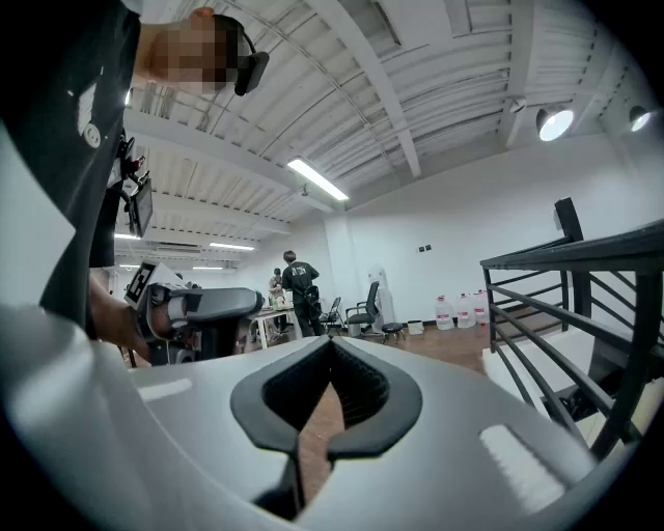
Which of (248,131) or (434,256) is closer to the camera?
(248,131)

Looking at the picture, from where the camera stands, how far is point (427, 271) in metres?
2.30

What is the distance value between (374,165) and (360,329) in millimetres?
2845

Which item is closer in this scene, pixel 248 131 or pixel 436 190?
pixel 248 131

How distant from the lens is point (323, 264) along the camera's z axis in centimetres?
343.8

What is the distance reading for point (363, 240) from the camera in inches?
115.43

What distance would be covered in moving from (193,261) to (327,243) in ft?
13.22

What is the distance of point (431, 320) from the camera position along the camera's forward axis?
7.346 feet

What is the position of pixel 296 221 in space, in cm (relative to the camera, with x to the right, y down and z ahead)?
(-96.1, -105.8, 394.3)

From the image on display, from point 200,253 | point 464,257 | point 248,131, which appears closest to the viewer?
point 248,131

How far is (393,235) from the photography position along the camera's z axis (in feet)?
8.61

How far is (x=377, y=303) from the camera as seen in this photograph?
2.46 meters

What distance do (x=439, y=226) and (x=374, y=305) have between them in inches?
64.52

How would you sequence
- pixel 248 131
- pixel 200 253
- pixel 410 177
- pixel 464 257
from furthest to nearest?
pixel 200 253
pixel 410 177
pixel 464 257
pixel 248 131

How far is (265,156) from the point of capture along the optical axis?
181.3 cm

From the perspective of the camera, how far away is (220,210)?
260.1cm

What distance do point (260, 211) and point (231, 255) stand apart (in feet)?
7.14

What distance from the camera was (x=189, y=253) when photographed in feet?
10.99

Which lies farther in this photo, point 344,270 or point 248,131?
point 344,270

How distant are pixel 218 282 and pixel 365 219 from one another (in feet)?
15.36

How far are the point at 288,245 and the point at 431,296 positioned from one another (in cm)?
343.2

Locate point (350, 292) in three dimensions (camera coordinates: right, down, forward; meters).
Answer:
(0.325, 0.593, 2.938)

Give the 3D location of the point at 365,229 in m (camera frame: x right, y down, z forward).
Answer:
(0.620, -0.615, 2.908)
